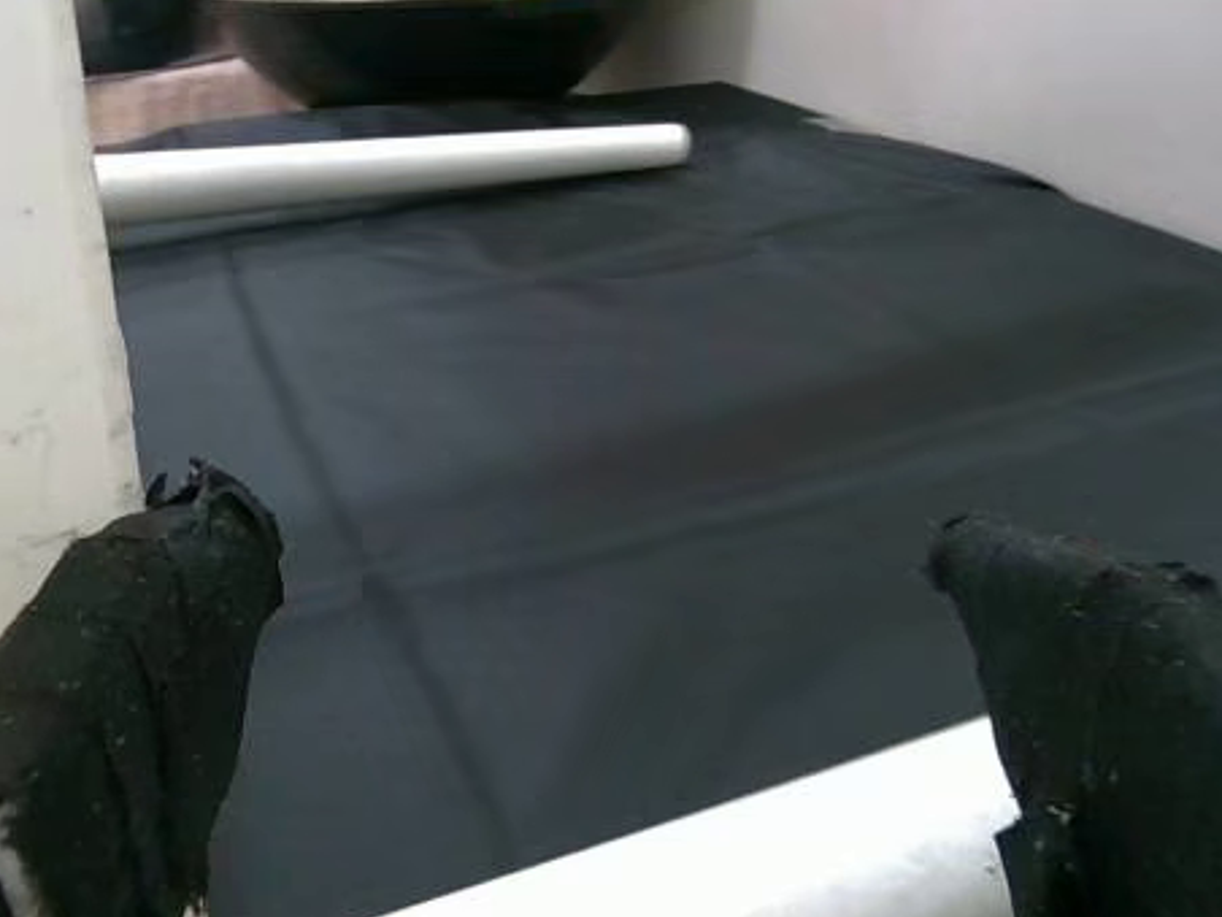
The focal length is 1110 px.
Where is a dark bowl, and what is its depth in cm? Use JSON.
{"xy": [333, 44], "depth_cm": 82.2}
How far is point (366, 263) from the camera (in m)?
0.54
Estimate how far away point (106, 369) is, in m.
0.09
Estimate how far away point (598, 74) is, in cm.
99.5
